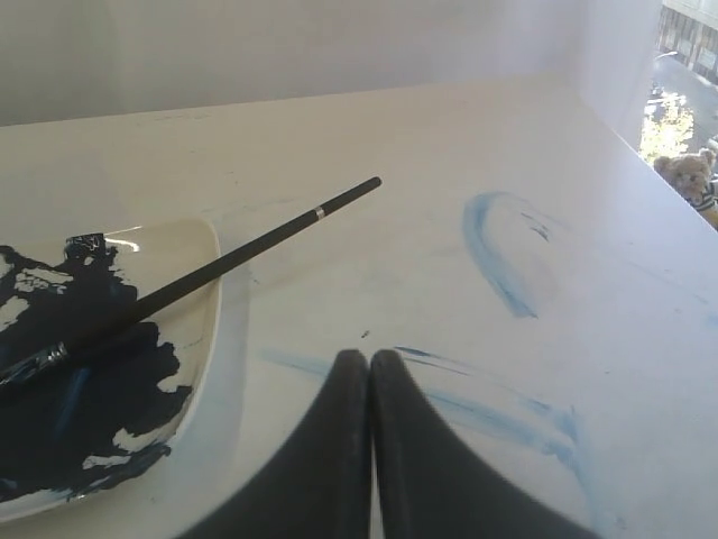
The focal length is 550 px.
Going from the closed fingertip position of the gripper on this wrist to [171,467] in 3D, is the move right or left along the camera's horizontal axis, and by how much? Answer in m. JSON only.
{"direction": "left", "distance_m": 0.098}

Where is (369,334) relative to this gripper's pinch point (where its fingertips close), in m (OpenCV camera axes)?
(0.006, 0.023, 0.235)

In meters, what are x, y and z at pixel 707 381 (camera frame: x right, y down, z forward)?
(0.191, 0.074, 0.305)

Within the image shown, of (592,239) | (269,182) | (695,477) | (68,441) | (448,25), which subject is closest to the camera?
(695,477)

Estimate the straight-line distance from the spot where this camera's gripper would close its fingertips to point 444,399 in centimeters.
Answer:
20.1

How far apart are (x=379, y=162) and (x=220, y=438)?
1.059ft

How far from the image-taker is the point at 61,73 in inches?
29.56

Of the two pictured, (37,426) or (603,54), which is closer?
(37,426)

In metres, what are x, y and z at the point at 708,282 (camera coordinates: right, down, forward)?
(0.231, 0.024, 0.367)

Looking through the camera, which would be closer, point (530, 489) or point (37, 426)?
point (530, 489)

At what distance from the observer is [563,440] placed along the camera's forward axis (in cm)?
28.2

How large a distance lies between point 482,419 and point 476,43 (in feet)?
1.88

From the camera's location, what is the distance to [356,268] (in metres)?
0.41

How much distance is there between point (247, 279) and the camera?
412 millimetres

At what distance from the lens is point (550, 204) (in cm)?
45.8

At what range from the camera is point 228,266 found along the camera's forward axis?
1.257ft

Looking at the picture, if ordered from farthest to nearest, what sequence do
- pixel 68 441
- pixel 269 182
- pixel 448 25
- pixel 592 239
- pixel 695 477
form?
1. pixel 448 25
2. pixel 269 182
3. pixel 592 239
4. pixel 68 441
5. pixel 695 477

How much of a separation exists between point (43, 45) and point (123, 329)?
54.8 centimetres

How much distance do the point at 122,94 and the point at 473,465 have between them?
2.648 feet

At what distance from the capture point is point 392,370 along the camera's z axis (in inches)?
4.18

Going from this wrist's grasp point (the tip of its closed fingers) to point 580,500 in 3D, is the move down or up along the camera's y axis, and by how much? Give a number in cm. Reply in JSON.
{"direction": "down", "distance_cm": 8.4}

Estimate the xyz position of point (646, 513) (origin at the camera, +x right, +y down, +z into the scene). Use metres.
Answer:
(0.129, 0.120, 0.249)

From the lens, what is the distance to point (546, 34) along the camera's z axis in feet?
2.38

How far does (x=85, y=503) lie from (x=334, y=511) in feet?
0.88

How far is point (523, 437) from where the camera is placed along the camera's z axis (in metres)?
0.29

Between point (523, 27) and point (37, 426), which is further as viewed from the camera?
point (523, 27)

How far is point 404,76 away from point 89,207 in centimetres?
43.9
